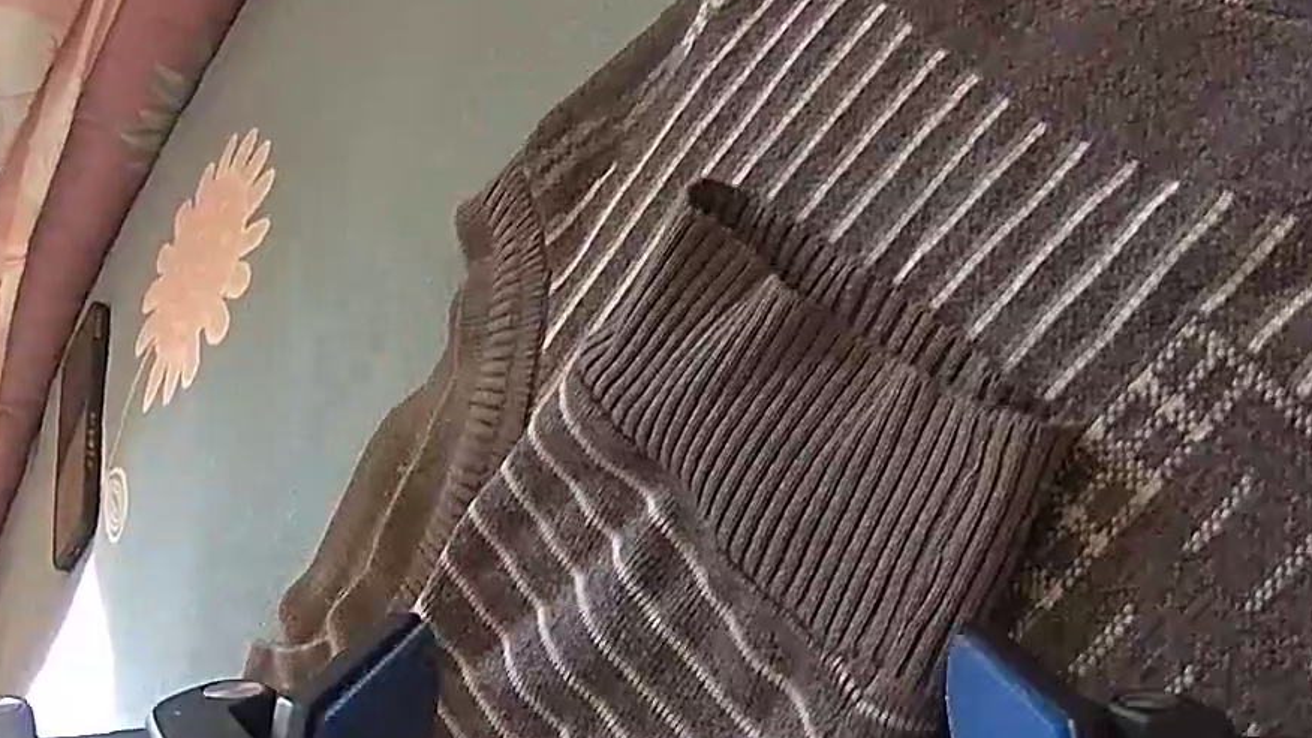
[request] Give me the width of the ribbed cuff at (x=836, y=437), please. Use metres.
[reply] 0.056 m
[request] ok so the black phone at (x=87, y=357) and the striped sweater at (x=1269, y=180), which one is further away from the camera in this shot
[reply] The black phone
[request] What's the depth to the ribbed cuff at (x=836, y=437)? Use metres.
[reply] 0.197 m
